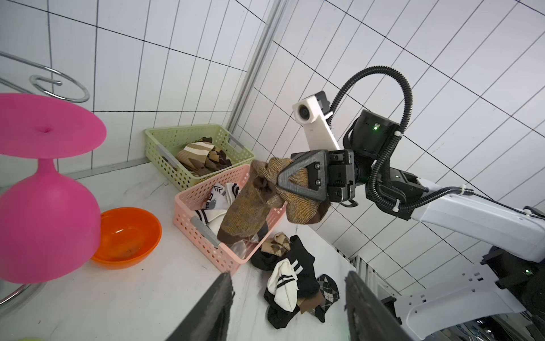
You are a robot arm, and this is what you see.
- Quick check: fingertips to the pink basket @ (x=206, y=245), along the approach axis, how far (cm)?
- around 24.9 cm
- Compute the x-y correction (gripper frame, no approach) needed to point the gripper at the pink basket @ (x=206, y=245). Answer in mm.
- left 169 mm / down 242 mm
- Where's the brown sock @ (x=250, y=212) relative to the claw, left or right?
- left
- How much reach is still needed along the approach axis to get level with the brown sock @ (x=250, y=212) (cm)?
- around 14.6 cm
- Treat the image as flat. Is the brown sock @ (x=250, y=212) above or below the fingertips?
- above
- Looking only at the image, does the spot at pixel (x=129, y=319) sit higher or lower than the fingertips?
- lower
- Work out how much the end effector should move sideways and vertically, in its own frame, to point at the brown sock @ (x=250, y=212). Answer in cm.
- left 4.2 cm / down 7.5 cm
